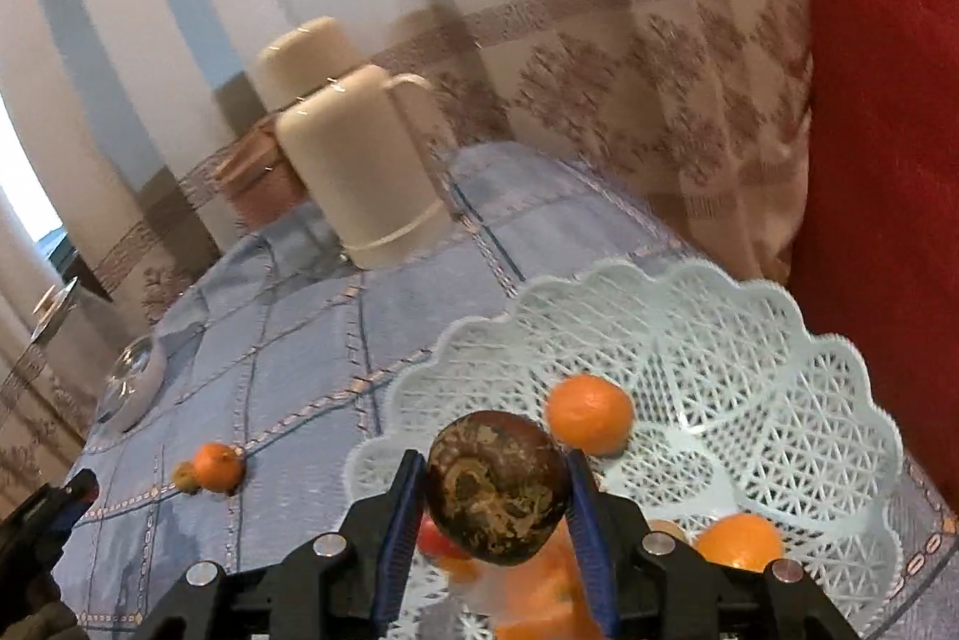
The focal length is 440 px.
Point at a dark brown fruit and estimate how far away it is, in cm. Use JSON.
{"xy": [500, 482], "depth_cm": 10.7}
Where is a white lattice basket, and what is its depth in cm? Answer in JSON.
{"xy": [757, 415], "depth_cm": 16.6}
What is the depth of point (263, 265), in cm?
51.7
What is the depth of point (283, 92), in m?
0.31
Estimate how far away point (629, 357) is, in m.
0.21
